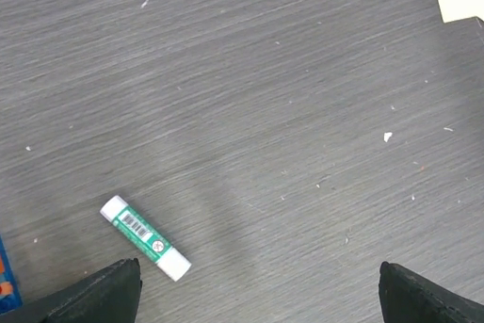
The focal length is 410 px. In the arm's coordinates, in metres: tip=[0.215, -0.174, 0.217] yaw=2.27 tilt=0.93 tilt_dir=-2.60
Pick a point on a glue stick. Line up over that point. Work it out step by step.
Glue stick: at (117, 211)
Going straight down, the gripper lands at: (213, 249)
Offset right in the image ≈ -0.075 m
Offset up in the image ≈ 0.030 m
Image right, in the arm's axes = (cos(yaw), sin(yaw)) = (cos(2.27), sin(2.27)) = (-0.644, 0.765)
Image up, in the arm's axes = (-sin(yaw), cos(yaw)) = (-0.765, -0.644)
Move = offset right × image right + offset up × image up = -0.075 × (-0.644, 0.765) + 0.030 × (-0.765, -0.644) = (0.025, -0.077) m
Goal = tip + move = (0.215, -0.174) + (0.025, -0.077) = (0.240, -0.251) m
Length of the move = √(0.025² + (-0.077)²) = 0.081 m
Lined up before moving (within 0.02 m)? 0.081 ≥ 0.02, so no
